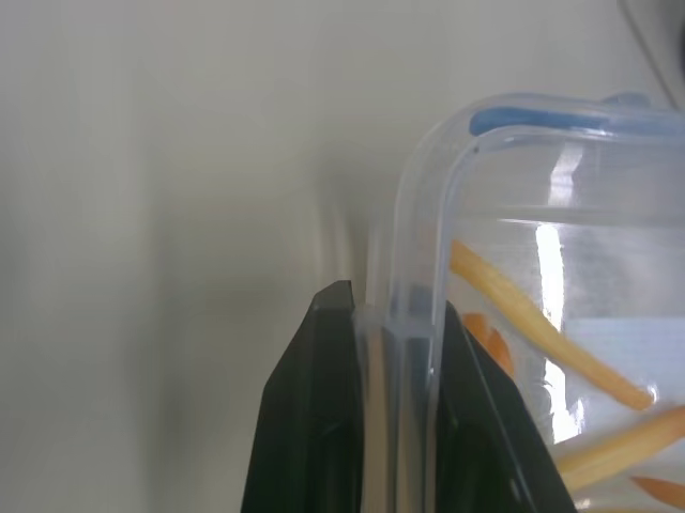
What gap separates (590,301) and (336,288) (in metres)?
0.10

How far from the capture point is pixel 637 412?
0.475 ft

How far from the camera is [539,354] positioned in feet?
0.44

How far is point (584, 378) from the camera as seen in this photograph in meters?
0.14

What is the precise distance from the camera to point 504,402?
64 mm

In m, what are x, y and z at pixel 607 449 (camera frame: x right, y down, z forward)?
(0.088, 0.064, 0.139)

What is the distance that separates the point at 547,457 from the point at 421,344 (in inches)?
0.95

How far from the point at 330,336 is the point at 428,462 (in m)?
0.03

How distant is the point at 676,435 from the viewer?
0.478 feet

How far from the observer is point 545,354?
134 millimetres

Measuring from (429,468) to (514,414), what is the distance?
0.053 ft

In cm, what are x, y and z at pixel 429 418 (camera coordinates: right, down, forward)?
(1.3, 2.5, 6.5)

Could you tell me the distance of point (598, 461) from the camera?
13.6 cm

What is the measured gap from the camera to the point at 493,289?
0.404 ft

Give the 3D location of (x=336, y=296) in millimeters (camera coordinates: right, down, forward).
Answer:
(-1, 8, 85)

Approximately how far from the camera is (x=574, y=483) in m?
0.13

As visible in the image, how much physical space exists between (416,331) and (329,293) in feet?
0.07
